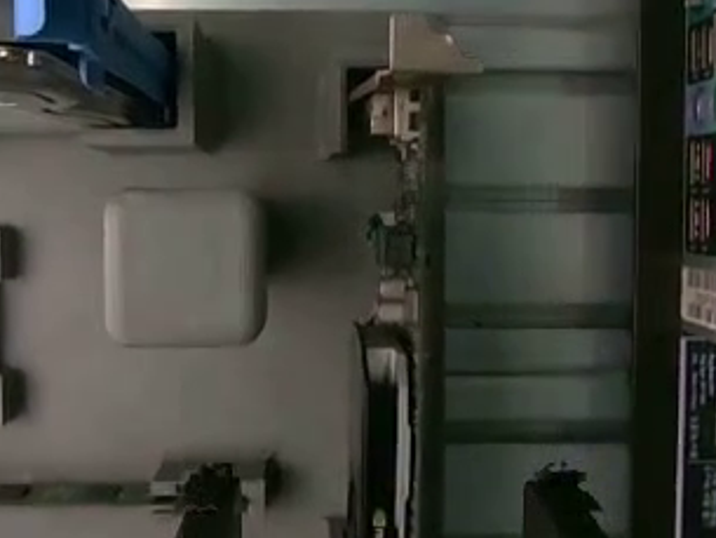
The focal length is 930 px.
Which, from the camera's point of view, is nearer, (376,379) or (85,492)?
(376,379)

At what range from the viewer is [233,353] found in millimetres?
310

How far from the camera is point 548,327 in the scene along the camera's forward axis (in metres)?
0.319

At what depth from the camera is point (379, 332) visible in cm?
24.6

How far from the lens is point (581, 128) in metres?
0.314

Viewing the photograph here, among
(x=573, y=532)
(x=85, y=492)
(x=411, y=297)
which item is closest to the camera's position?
(x=573, y=532)

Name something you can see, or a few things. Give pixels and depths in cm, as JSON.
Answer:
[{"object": "gpu", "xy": [383, 480], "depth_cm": 23.8}]

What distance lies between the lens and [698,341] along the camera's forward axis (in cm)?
30.5

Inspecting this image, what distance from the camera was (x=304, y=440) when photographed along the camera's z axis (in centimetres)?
31.4

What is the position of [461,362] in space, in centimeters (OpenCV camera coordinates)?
(3.5, 3.2, 31.9)

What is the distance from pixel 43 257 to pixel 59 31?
6.55 inches

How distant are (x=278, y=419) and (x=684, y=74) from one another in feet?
0.571

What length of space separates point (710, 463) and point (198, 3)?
0.227 m

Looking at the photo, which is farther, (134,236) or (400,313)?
(400,313)

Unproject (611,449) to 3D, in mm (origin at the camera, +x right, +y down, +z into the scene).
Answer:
(87, 62, 323)

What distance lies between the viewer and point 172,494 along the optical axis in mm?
290

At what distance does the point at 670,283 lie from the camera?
11.92 inches

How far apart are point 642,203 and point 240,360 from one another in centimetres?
14.1
